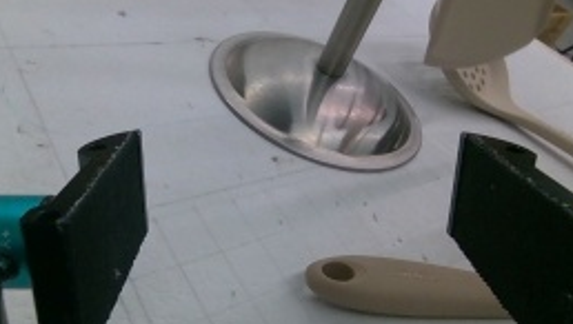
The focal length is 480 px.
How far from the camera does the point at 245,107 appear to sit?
279mm

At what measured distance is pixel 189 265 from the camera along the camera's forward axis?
0.19m

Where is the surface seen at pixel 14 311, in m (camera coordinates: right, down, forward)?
(-0.087, 0.048, 0.150)

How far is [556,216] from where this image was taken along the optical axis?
0.08 m

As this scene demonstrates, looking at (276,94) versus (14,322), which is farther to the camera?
(276,94)

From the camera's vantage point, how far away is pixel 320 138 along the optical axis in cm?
28.3

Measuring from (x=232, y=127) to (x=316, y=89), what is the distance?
0.241ft

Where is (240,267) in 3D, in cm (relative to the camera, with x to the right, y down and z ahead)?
(-1.9, 4.3, 19.9)

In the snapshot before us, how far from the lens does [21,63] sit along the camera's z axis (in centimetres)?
24.2

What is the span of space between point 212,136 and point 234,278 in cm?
8.7

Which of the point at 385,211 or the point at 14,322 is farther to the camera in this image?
the point at 385,211

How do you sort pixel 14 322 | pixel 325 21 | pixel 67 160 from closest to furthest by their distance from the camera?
pixel 14 322, pixel 67 160, pixel 325 21

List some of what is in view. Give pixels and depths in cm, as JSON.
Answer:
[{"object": "beige slotted spatula", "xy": [416, 285], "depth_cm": 20.5}, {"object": "beige slotted spoon", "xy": [503, 94], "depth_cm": 41.4}]

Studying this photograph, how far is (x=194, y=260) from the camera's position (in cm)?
19.3

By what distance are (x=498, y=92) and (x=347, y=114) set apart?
17.6 centimetres

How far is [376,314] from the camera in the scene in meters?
0.21

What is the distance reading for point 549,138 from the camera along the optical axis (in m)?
0.39

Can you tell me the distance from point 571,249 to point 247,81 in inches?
9.69
